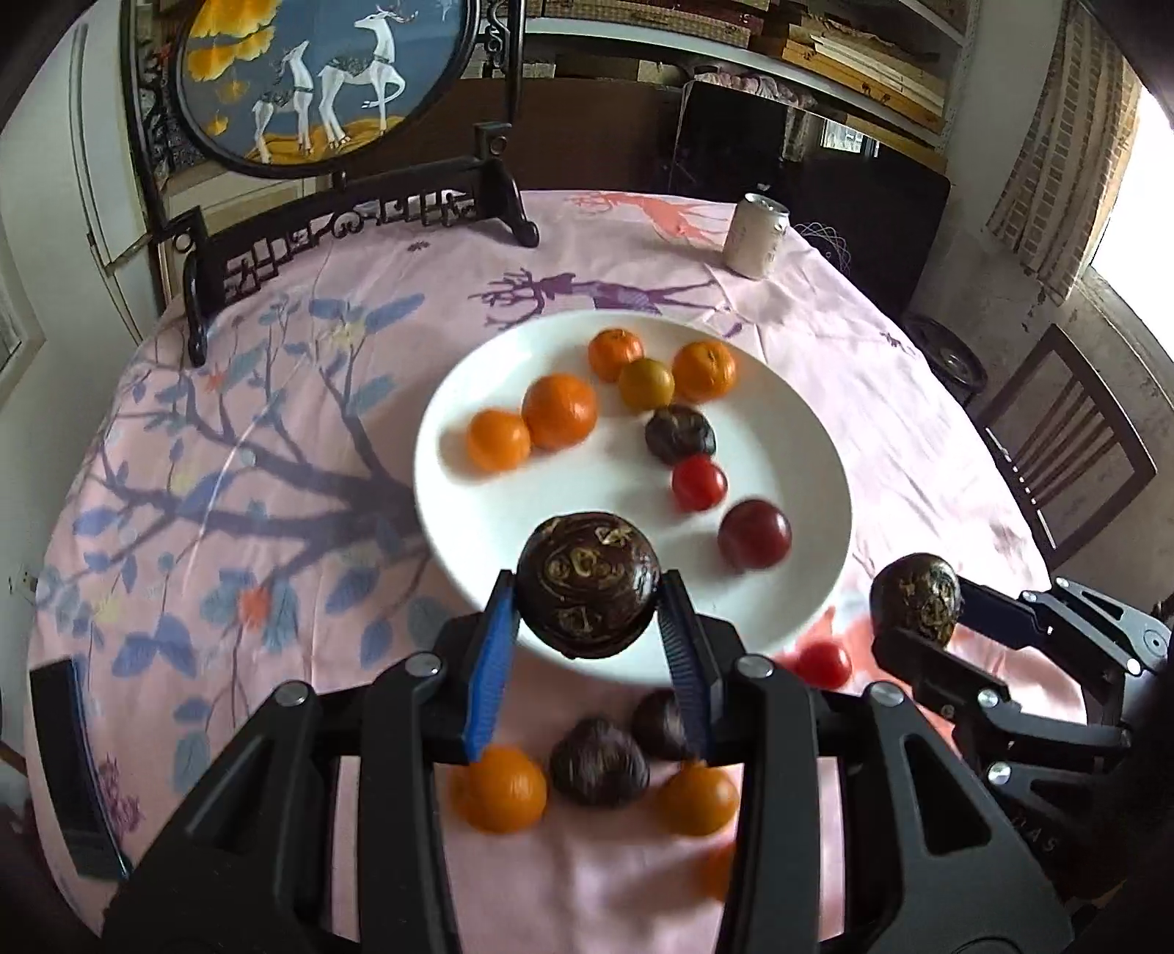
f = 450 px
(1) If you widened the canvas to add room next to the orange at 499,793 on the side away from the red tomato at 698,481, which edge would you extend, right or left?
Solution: Left.
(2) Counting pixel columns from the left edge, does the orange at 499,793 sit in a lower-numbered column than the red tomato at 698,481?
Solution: Yes.
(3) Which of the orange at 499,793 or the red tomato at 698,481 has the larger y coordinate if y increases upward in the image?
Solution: The red tomato.
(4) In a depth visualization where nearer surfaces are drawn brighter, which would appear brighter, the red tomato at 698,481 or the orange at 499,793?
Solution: The orange.
